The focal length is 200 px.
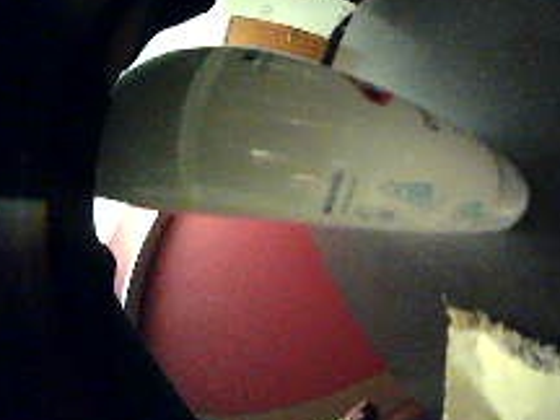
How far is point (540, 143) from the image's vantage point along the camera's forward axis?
0.131 feet

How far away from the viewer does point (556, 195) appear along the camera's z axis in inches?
1.31

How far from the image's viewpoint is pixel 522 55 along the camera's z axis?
0.04 metres

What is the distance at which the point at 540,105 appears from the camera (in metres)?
0.03

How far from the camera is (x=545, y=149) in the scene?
0.04m
